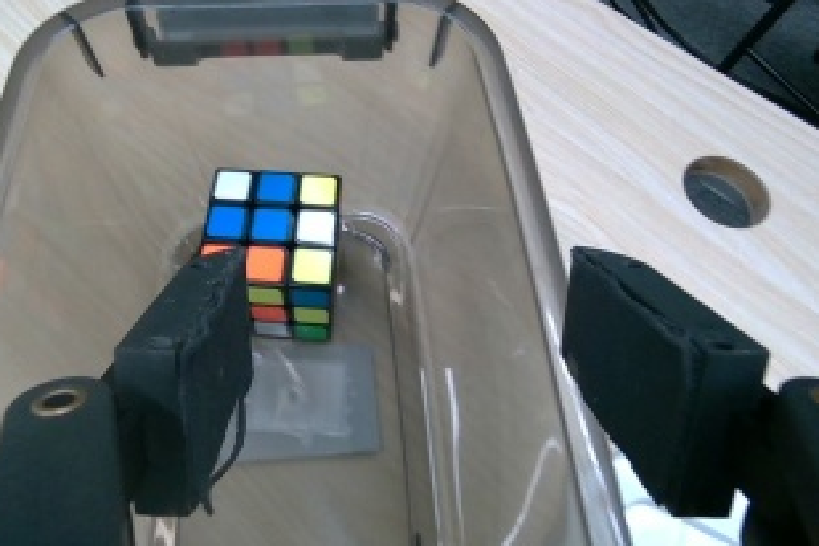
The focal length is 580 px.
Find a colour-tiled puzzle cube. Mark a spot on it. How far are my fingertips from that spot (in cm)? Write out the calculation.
Where the fingertips would meet: pixel (402, 282), depth ≈ 11.2 cm
Colour-tiled puzzle cube: pixel (274, 208), depth ≈ 24.5 cm
Forward = object depth - fingertip depth = 24.5 - 11.2 = 13.3 cm
Right of the fingertips ≈ -4.4 cm
Down from the fingertips ≈ -2.4 cm
Total distance = √(forward² + right² + down²) = √(13.3² + (-4.4)² + (-2.4)²) = 14.2 cm
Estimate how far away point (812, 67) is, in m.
1.229
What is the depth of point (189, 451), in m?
0.070
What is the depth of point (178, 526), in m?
0.243
